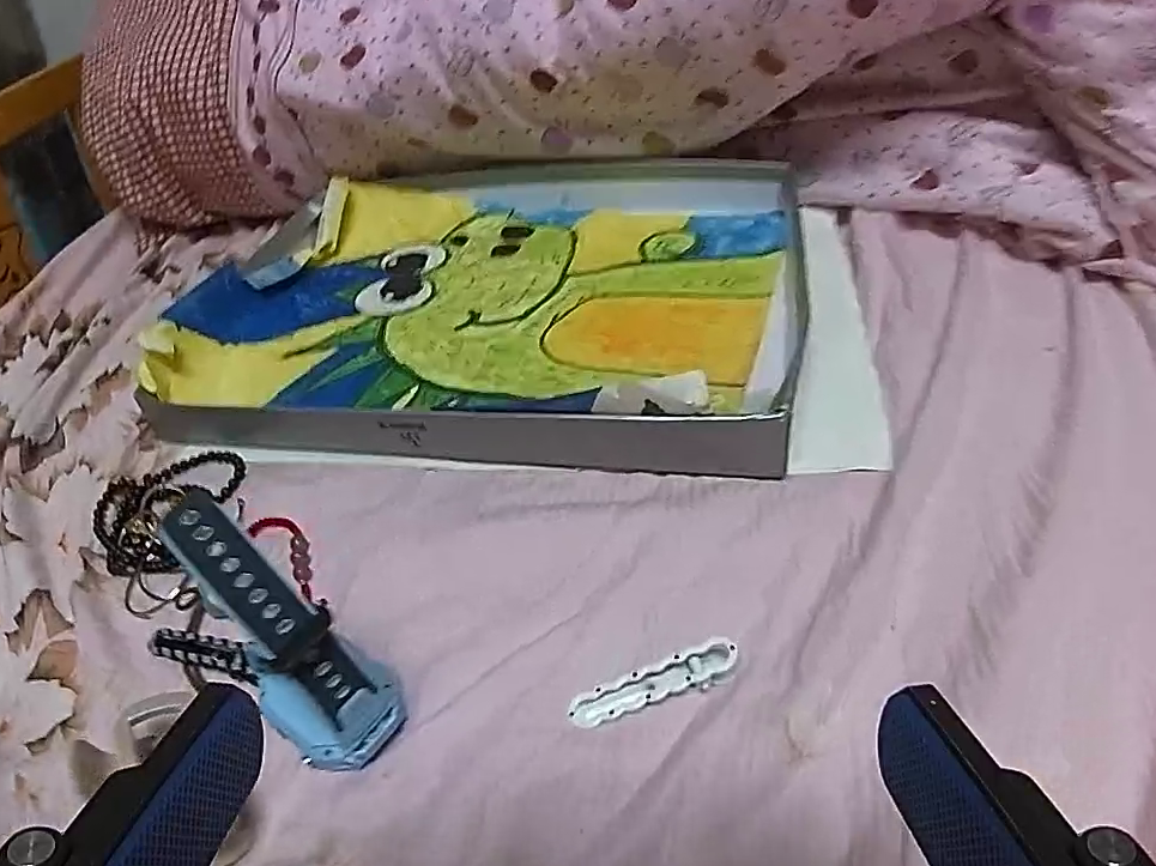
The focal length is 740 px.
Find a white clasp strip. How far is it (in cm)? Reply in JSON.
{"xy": [654, 682], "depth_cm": 23.2}
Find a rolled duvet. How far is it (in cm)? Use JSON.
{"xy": [703, 4], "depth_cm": 33.8}
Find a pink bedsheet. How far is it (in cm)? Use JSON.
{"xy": [1121, 604], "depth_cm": 19.8}
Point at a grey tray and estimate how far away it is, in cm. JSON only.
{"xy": [462, 438], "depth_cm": 31.1}
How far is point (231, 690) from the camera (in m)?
0.099
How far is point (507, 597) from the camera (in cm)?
26.5
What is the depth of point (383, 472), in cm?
32.8
